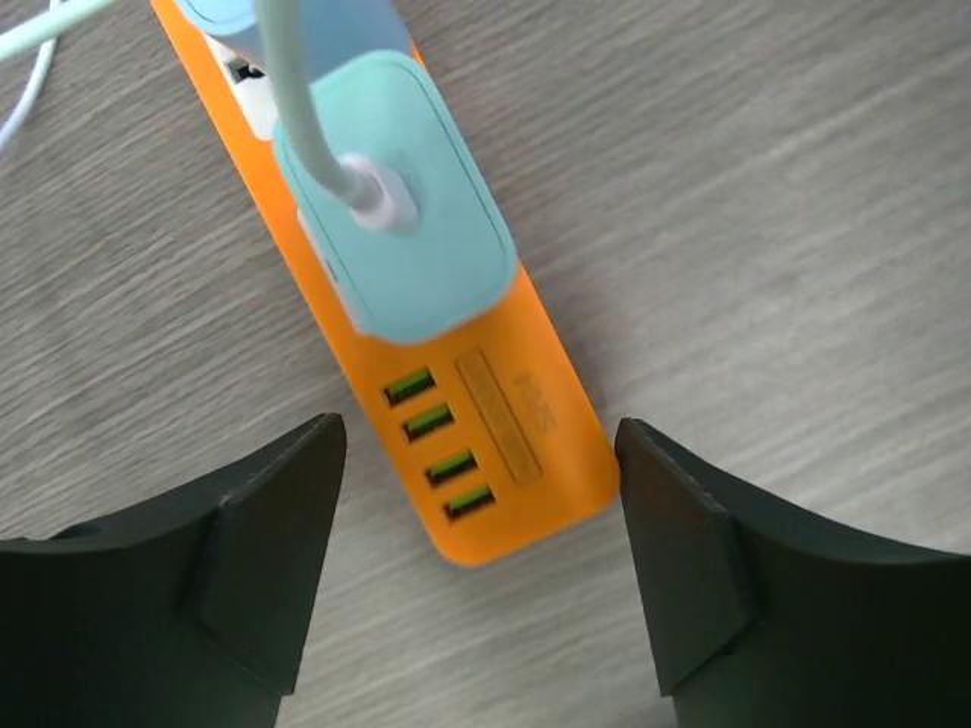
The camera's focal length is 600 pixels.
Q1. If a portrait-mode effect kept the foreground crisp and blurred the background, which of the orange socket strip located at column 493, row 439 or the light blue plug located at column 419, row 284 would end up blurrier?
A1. the orange socket strip

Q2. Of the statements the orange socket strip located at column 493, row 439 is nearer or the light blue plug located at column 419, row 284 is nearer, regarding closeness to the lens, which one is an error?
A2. the orange socket strip is nearer

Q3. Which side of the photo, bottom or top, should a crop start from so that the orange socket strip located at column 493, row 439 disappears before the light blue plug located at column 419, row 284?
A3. bottom

